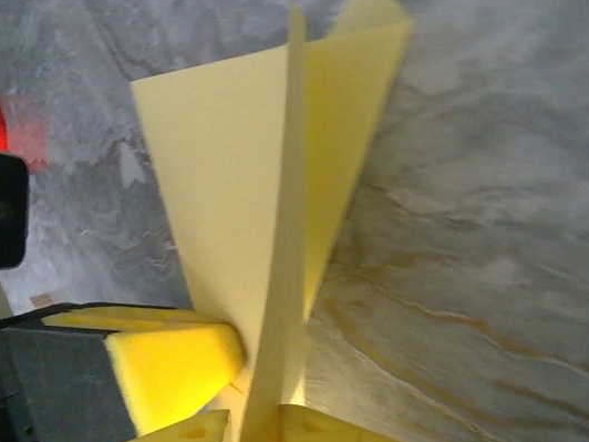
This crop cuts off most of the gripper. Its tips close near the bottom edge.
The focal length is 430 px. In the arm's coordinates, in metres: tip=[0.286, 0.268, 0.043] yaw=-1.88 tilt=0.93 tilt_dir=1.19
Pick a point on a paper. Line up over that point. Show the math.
Paper: pixel (228, 164)
Where the gripper would land: (340, 379)
Offset right in the picture ≈ -0.039 m
Offset up in the picture ≈ 0.050 m
Picture right, in the arm's axes = (cos(yaw), sin(yaw)) = (cos(-1.88), sin(-1.88)) = (-0.304, -0.953)
Picture up, in the arm's axes = (-sin(yaw), cos(yaw)) = (0.953, -0.304)
Move = offset right × picture right + offset up × picture up = -0.039 × (-0.304, -0.953) + 0.050 × (0.953, -0.304) = (0.060, 0.022) m
Goal = tip + move = (0.286, 0.268) + (0.060, 0.022) = (0.346, 0.290) m
Length of the move = √(0.060² + 0.022²) = 0.064 m
Lined up before the move (within 0.02 m)? 0.064 ≥ 0.02, so no
